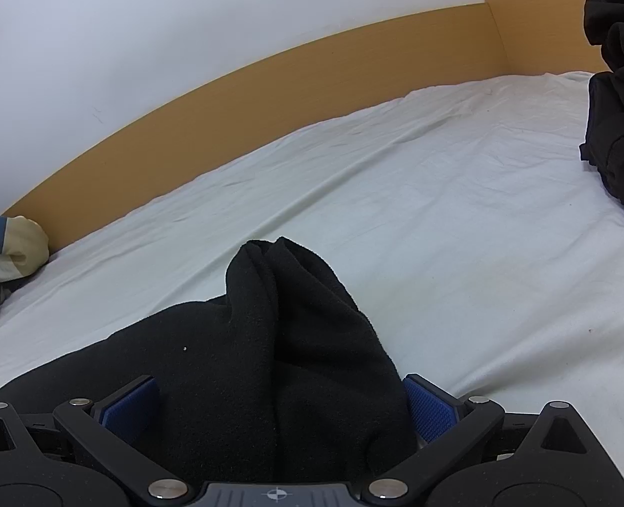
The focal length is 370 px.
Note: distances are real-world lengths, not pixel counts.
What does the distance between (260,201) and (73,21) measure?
0.85 meters

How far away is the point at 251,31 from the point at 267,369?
36.94 inches

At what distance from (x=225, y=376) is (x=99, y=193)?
0.99m

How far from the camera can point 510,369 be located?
14.0cm

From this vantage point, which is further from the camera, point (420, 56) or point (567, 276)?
point (420, 56)

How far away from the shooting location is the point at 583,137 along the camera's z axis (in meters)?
0.33

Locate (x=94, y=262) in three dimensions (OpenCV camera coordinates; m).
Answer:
(-0.396, 0.009, 0.605)

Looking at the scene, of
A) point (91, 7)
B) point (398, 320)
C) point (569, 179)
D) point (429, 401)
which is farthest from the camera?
point (91, 7)

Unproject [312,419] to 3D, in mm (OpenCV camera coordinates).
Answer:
(1, 53, 113)

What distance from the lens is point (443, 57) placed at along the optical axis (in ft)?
2.79

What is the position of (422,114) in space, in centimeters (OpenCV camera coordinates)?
(21.6, -27.0, 67.0)

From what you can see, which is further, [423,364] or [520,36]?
[520,36]

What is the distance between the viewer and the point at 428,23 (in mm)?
810

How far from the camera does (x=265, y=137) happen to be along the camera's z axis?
906 millimetres

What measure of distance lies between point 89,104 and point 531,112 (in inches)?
40.63

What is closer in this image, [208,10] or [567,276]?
[567,276]

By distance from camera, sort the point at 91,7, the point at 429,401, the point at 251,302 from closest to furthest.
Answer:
the point at 429,401
the point at 251,302
the point at 91,7

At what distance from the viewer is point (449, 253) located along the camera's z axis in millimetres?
241

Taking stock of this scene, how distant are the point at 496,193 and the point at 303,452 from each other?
27.1 cm

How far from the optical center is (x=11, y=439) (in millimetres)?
53

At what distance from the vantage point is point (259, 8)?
2.631ft

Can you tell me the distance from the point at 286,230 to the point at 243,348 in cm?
25.5

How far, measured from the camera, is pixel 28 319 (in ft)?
1.66
